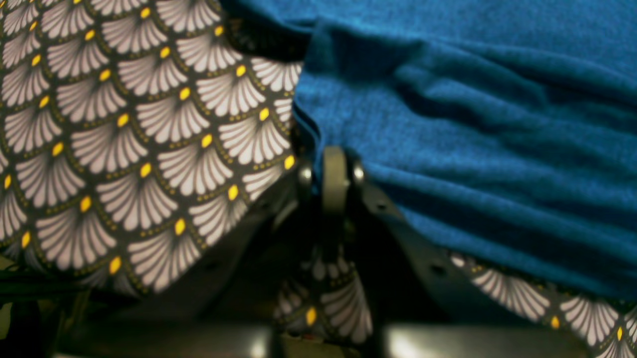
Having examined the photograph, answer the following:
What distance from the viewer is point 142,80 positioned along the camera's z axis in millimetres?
129

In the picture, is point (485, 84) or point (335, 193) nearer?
point (335, 193)

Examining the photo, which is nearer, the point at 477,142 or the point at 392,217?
the point at 392,217

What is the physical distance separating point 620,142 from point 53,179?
0.807ft

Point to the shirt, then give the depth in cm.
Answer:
[473, 125], 12.3 cm

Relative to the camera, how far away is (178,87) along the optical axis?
0.130m

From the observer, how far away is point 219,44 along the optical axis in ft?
0.455

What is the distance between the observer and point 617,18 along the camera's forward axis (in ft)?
0.451

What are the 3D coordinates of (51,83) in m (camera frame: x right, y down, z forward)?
(-0.127, -0.046, 0.124)

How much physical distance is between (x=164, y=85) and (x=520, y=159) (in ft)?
0.552

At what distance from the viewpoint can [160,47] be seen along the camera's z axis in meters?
0.135

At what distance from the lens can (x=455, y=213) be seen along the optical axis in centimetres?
11.1

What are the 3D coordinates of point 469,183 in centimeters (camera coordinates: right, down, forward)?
(6.2, 0.1, 11.6)

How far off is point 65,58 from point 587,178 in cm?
24.5

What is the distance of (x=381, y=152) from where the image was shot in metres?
0.119

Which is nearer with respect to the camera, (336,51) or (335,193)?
(335,193)

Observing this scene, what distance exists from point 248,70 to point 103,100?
67 mm

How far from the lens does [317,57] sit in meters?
0.125
